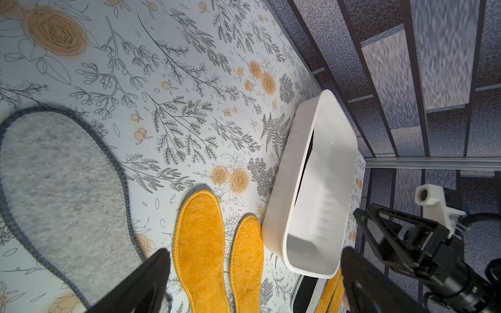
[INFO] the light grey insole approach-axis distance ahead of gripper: 6.9 centimeters
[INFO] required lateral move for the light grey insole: left
